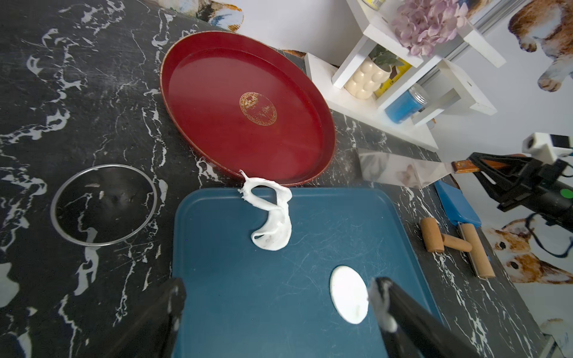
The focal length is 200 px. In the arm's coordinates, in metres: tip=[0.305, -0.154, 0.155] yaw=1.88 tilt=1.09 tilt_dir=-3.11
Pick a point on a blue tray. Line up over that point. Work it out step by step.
Blue tray: pixel (259, 308)
Going straight down, the gripper lands at: (215, 298)
Offset right in the image ≈ 0.048 m
Offset up in the image ≈ -0.009 m
Image right, in the arm's axes = (cos(yaw), sin(yaw)) = (cos(1.88), sin(1.88)) = (-0.304, 0.953)
Image up, in the arm's axes = (-sin(yaw), cos(yaw)) = (-0.953, -0.304)
Move = offset right · image right + offset up · image up = 0.048 · (-0.304, 0.953) + (-0.009) · (-0.953, -0.304) = (-0.006, 0.048) m
New position = tip + move = (0.305, -0.154) + (-0.006, 0.048) = (0.299, -0.106) m
Length of the move = √((-0.006)² + 0.048²) = 0.048 m
Already lined up (within 0.02 m)? 0.048 ≥ 0.02, so no
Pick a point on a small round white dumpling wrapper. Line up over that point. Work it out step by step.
Small round white dumpling wrapper: pixel (349, 292)
Going straight down, the gripper lands at: (215, 298)
Offset right in the image ≈ 0.175 m
Offset up in the image ≈ 0.007 m
Image right, in the arm's axes = (cos(yaw), sin(yaw)) = (cos(1.88), sin(1.88)) = (-0.304, 0.953)
Image up, in the arm's axes = (-sin(yaw), cos(yaw)) = (-0.953, -0.304)
Move = offset right · image right + offset up · image up = 0.175 · (-0.304, 0.953) + 0.007 · (-0.953, -0.304) = (-0.060, 0.165) m
New position = tip + move = (0.305, -0.154) + (-0.060, 0.165) = (0.245, 0.011) m
Length of the move = √((-0.060)² + 0.165²) = 0.176 m
Already lined up (within 0.02 m)? 0.176 ≥ 0.02, so no
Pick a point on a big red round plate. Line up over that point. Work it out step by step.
Big red round plate: pixel (247, 108)
Going straight down, the gripper lands at: (215, 298)
Offset right in the image ≈ 0.010 m
Offset up in the image ≈ 0.265 m
Image right, in the arm's axes = (cos(yaw), sin(yaw)) = (cos(1.88), sin(1.88)) = (-0.304, 0.953)
Image up, in the arm's axes = (-sin(yaw), cos(yaw)) = (-0.953, -0.304)
Move = offset right · image right + offset up · image up = 0.010 · (-0.304, 0.953) + 0.265 · (-0.953, -0.304) = (-0.256, -0.071) m
New position = tip + move = (0.305, -0.154) + (-0.256, -0.071) = (0.049, -0.225) m
Length of the move = √((-0.256)² + (-0.071)²) = 0.266 m
Already lined up (within 0.02 m)? 0.266 ≥ 0.02, so no
